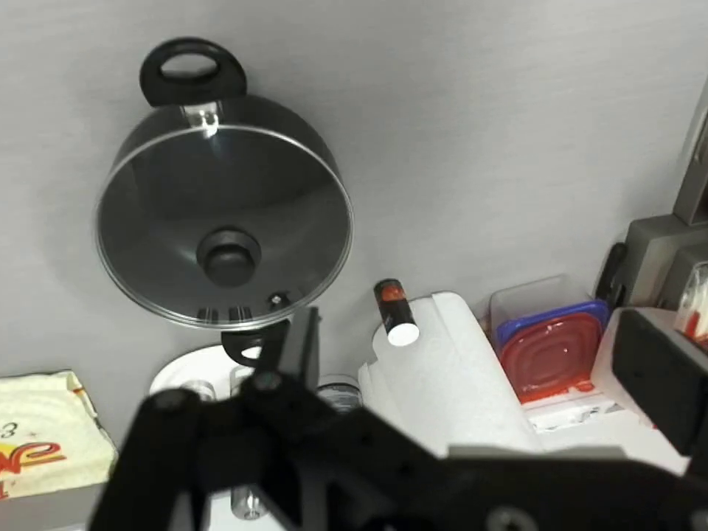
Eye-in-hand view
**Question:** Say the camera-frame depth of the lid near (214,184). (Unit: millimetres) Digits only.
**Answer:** 600

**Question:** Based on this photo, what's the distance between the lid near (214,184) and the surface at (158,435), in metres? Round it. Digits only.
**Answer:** 0.53

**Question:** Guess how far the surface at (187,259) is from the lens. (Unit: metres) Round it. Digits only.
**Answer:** 0.64

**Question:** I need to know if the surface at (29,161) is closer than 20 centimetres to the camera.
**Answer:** no

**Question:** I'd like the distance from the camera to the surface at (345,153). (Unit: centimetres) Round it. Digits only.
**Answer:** 62

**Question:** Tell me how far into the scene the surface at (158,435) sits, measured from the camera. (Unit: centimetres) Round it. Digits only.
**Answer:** 10

